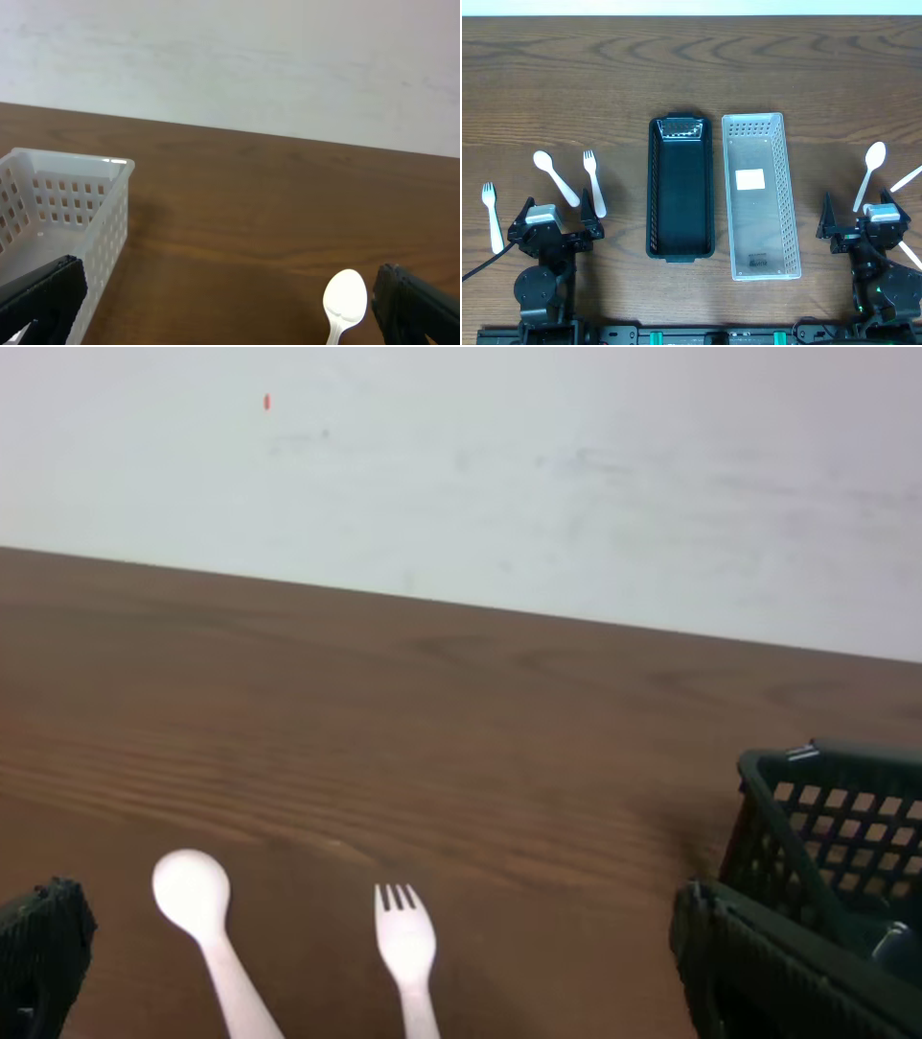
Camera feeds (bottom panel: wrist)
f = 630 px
- the black basket located at (851, 826) left or right of hand: Right.
- the black basket located at (851, 826) axial distance ahead of gripper: 172 millimetres.
